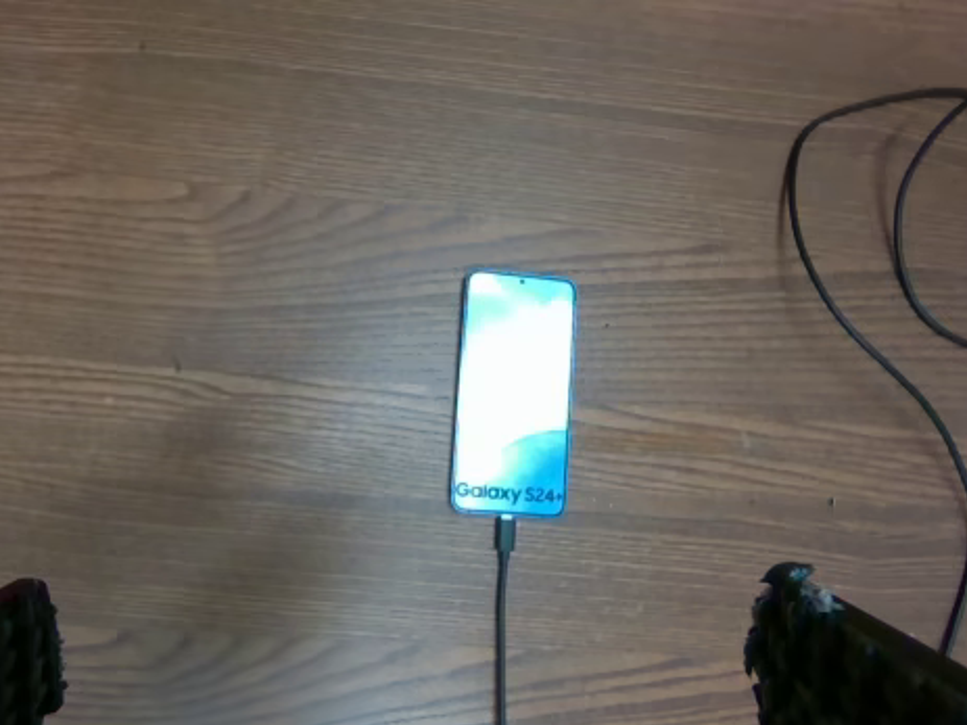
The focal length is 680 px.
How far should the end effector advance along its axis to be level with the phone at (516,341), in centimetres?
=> about 34.2 cm
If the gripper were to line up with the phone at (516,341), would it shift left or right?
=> right
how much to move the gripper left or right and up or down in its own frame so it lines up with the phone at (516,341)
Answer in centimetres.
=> right 8.6 cm / down 10.4 cm
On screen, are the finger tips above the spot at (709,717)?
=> yes
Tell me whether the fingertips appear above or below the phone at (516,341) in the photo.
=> below
